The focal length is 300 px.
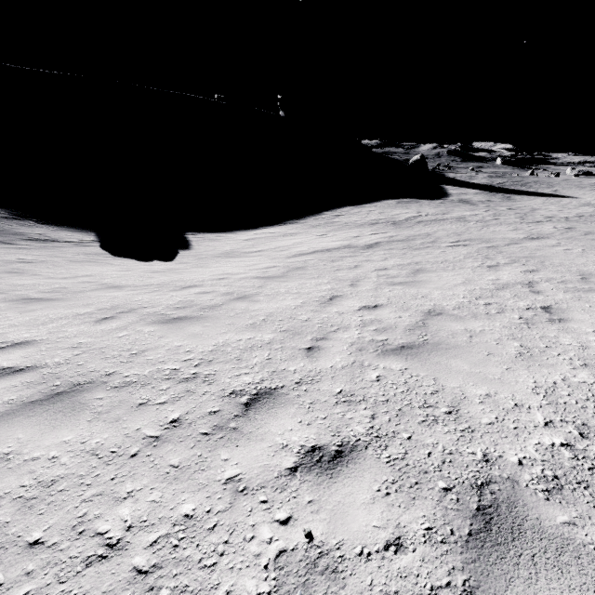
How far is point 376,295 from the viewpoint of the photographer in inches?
281

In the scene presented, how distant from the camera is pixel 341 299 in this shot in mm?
6895

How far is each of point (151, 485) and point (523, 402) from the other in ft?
11.9

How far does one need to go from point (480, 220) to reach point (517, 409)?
21.4 metres

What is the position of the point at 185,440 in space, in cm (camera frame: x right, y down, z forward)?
(-101, 128, 268)

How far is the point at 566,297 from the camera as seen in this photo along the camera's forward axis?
6.33m

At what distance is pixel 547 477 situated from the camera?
2.26 metres

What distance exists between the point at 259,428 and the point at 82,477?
4.64 feet

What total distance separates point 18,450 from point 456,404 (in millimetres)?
4102

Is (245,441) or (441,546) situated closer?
(441,546)

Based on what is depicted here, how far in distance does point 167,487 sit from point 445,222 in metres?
22.4

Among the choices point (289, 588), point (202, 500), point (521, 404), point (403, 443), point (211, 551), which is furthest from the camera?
point (521, 404)

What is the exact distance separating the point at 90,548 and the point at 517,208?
122ft

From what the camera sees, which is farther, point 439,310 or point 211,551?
point 439,310

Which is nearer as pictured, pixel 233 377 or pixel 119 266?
pixel 233 377

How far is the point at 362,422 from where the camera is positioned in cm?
290

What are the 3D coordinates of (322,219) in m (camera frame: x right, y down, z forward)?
(2.16, -6.80, 26.05)

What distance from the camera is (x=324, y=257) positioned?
12906 mm

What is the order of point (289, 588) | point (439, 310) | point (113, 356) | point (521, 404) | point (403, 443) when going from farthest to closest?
point (439, 310) > point (113, 356) > point (521, 404) > point (403, 443) > point (289, 588)

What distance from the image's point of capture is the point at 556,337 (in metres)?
4.55

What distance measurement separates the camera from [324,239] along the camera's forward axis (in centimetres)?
1808

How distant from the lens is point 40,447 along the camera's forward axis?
8.40ft

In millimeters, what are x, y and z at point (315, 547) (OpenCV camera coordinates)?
(111, 1526, 1818)
